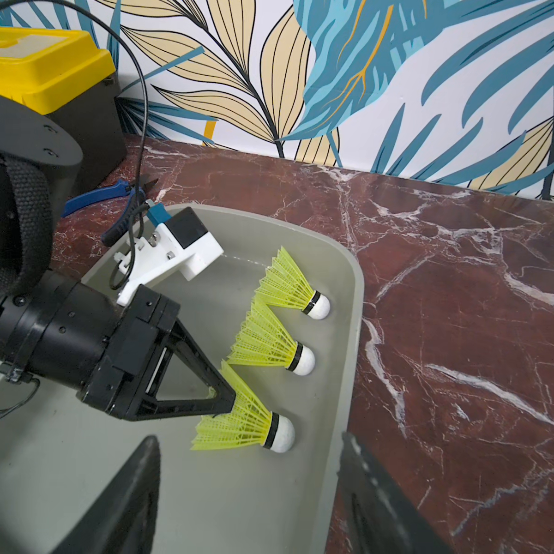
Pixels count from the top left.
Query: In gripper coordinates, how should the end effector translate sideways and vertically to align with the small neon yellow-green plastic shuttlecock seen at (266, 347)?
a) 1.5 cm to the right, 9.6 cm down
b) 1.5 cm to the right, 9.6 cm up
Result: a
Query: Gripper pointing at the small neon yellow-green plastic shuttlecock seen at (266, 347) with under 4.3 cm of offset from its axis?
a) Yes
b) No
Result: b
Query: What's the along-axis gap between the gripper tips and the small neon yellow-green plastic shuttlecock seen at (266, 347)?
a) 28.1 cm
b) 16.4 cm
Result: b
